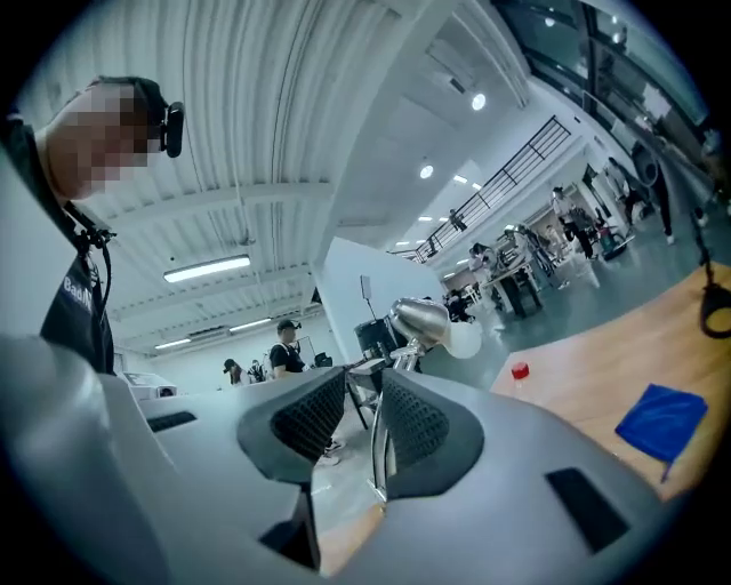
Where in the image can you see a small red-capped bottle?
[520,370]

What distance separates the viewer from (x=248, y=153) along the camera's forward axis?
1.118 m

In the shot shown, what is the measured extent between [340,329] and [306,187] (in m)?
2.280

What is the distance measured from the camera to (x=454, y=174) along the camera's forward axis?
5497mm

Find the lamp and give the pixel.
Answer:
(425, 320)

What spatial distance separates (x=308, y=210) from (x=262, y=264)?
4.457ft

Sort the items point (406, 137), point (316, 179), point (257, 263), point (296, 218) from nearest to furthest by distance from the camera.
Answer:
point (316, 179) < point (296, 218) < point (257, 263) < point (406, 137)

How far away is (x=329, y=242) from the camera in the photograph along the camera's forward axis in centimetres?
263.6

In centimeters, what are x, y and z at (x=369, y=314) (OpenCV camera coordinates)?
(9.5, 51.6, 354.9)

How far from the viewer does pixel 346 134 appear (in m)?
1.281

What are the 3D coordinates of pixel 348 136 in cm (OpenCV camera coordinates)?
(-14.6, -140.7, 127.1)

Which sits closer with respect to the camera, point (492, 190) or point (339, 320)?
point (339, 320)

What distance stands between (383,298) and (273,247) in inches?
99.45

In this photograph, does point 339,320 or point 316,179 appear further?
point 339,320

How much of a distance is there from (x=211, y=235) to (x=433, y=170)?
6573 millimetres

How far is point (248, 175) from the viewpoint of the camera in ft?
4.286

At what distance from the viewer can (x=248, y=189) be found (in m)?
1.389

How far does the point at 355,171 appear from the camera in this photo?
1.586 meters

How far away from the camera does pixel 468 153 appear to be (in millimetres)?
4553
